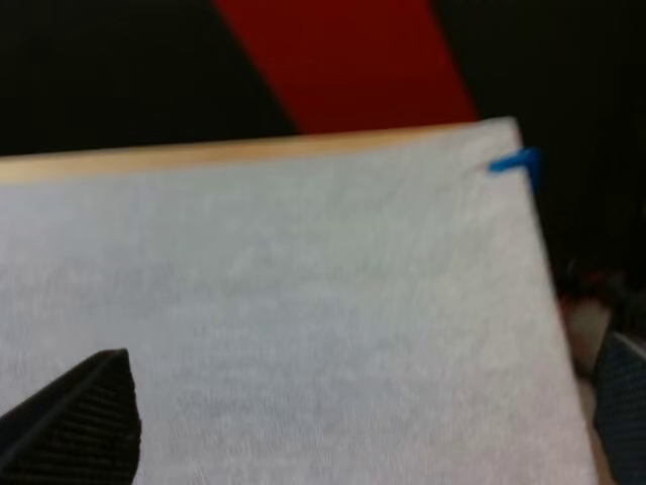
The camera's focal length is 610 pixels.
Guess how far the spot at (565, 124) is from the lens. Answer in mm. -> The depth is 1033 millimeters.
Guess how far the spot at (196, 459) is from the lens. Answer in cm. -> About 50.3 centimeters.
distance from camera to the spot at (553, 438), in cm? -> Around 48.2 centimeters.
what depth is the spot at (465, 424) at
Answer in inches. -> Somewhere near 19.6 inches.
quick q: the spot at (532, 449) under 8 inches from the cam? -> no
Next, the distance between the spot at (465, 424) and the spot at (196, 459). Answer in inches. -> Somewhere around 8.7 inches.
